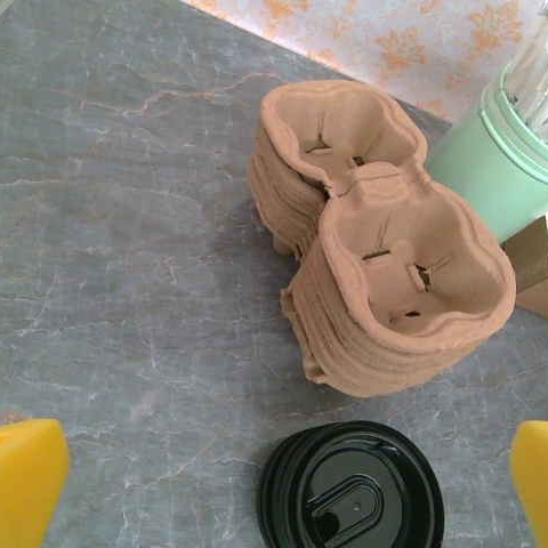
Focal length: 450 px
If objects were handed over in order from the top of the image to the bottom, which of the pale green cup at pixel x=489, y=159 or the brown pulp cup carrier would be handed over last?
the brown pulp cup carrier

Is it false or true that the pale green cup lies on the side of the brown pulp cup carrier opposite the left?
true

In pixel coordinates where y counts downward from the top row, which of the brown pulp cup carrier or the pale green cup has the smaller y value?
the pale green cup

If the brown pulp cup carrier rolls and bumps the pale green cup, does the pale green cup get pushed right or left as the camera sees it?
right

